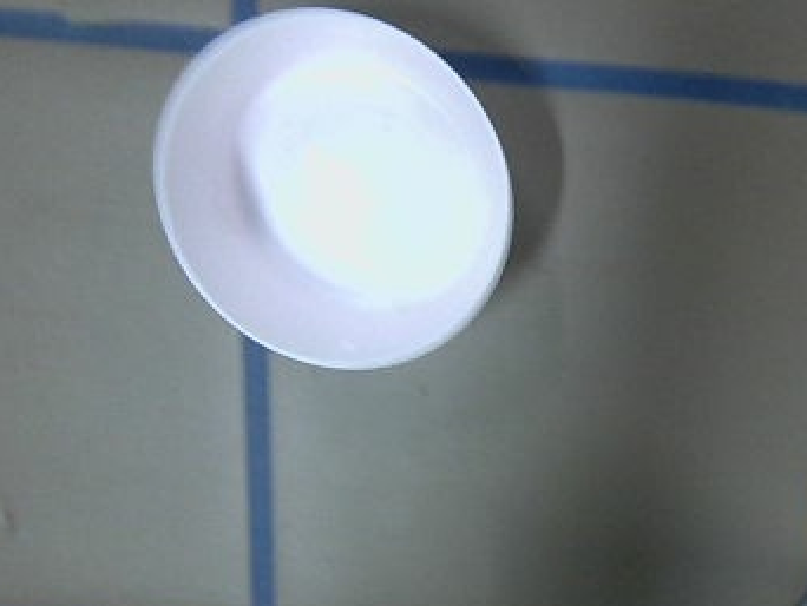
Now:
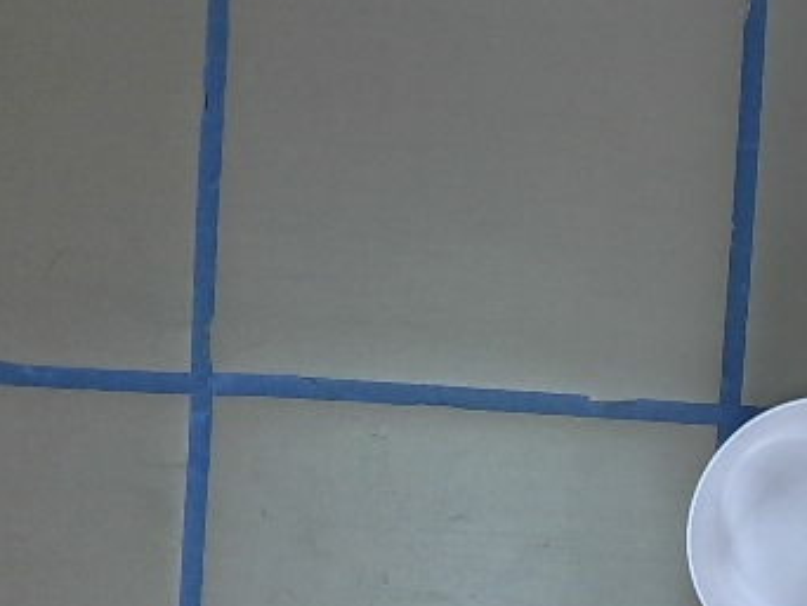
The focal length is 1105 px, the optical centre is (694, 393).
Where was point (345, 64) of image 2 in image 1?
out of view
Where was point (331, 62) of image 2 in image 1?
out of view
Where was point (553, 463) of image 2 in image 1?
[30, 100]
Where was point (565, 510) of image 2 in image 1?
[52, 159]
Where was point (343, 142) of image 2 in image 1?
out of view
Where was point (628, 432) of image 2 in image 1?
[120, 63]
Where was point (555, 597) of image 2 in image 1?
[55, 265]
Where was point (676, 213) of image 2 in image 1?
out of view
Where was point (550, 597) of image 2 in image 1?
[49, 265]
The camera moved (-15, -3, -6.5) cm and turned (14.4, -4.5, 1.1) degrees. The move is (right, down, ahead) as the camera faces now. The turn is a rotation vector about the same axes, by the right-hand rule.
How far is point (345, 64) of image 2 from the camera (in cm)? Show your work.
In image 1: out of view, so can't triangulate
Estimated depth ≈ 49.4 cm
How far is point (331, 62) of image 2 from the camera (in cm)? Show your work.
In image 1: out of view, so can't triangulate
Estimated depth ≈ 49.3 cm
